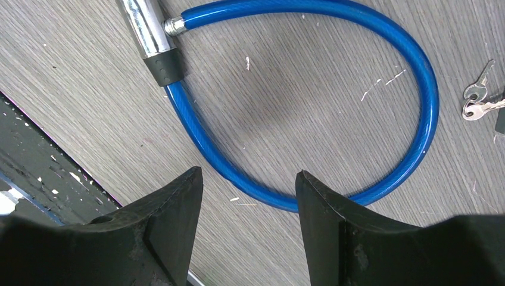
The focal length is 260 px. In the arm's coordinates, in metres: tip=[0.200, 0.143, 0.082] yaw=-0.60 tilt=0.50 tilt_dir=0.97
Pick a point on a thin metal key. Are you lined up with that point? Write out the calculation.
Thin metal key: at (476, 90)
Going straight down, the gripper lands at: (250, 131)
Gap right in the picture: about 0.178 m
Gap up in the picture: about 0.037 m
Picture right, in the arm's axes = (cos(yaw), sin(yaw)) = (cos(-0.60), sin(-0.60)) = (0.825, -0.565)
Picture up, in the arm's axes = (-sin(yaw), cos(yaw)) = (0.565, 0.825)
Move = gap right * picture right + gap up * picture up = 0.178 * (0.825, -0.565) + 0.037 * (0.565, 0.825) = (0.168, -0.070) m
New position = tip + move = (0.200, 0.143) + (0.168, -0.070) = (0.368, 0.073) m
Length of the move = sqrt(0.168^2 + (-0.070)^2) = 0.182 m
Lined up (within 0.02 m)? 0.182 >= 0.02, so no
